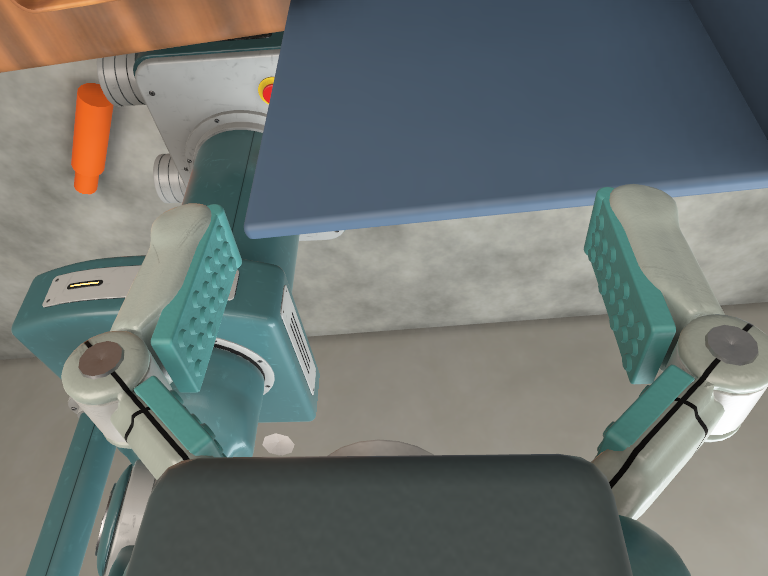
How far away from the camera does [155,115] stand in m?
0.868

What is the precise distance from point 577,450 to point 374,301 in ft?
2.585

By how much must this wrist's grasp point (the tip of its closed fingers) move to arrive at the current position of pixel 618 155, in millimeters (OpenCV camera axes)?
(81, -35, 99)

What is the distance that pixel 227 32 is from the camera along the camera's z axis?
0.399 metres

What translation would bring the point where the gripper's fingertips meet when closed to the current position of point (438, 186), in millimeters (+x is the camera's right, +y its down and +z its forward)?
(16, -25, 105)

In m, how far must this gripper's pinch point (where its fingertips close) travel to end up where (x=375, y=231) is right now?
1.630

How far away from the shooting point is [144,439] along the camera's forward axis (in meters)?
0.084

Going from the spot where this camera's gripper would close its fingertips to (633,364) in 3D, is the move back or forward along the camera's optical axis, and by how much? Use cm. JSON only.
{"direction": "back", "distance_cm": 2.3}

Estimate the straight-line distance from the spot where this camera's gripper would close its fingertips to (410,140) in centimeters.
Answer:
13.1

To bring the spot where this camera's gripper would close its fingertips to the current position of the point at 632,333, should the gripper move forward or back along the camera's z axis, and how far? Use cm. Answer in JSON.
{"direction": "back", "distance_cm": 2.3}

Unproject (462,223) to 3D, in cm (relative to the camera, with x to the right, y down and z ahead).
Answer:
(22.4, -18.4, 171.0)

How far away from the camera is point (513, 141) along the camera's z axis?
0.232 m

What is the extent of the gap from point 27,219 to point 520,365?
1571 millimetres

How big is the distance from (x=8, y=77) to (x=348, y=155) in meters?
1.444

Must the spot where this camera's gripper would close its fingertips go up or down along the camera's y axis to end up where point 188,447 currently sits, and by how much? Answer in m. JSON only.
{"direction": "down", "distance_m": 0.035}

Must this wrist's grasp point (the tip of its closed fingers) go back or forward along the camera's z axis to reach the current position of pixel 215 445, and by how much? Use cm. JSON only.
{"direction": "back", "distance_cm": 3.6}

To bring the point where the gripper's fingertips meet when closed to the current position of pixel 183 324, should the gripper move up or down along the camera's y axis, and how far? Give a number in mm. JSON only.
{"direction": "down", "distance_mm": 19}

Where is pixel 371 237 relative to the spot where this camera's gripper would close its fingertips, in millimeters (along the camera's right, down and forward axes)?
(-41, -135, 1644)

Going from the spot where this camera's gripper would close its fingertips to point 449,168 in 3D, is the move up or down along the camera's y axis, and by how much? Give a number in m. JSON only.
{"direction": "up", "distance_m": 0.033}

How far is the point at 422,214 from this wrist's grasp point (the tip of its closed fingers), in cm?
10.2
